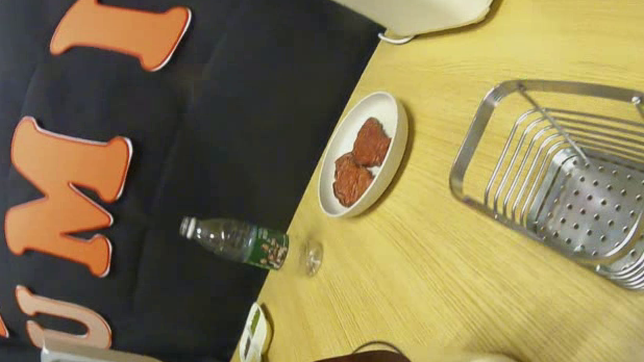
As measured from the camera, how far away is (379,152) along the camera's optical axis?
446 millimetres

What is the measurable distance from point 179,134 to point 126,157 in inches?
4.89

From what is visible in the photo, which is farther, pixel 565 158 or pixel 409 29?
pixel 409 29

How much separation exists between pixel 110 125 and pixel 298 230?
0.468 meters

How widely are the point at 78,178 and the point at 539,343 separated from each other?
0.793 meters

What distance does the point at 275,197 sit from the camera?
71.6 cm

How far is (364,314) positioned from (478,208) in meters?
0.206

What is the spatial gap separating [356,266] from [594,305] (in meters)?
0.317

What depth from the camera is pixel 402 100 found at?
0.475 metres

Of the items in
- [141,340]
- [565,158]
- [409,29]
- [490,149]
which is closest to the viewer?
[565,158]

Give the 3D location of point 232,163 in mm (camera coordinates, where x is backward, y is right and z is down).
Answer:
(-671, -181, -44)

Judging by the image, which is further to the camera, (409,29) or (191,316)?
(191,316)

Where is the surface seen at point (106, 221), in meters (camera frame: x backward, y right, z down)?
(-0.618, -0.470, 0.077)

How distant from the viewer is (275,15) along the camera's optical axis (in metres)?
0.599

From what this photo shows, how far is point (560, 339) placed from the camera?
0.150m

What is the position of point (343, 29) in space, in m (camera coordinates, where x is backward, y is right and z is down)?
(-0.640, 0.046, -0.368)

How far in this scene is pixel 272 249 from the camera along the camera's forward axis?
1.558 ft

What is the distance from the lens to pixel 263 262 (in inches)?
18.74

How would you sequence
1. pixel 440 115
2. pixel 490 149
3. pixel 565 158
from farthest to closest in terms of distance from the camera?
pixel 440 115 → pixel 490 149 → pixel 565 158

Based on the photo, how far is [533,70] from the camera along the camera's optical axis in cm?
25.7

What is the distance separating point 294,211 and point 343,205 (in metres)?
0.266

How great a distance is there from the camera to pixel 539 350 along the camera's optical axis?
0.160 m

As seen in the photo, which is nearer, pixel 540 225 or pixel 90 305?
pixel 540 225
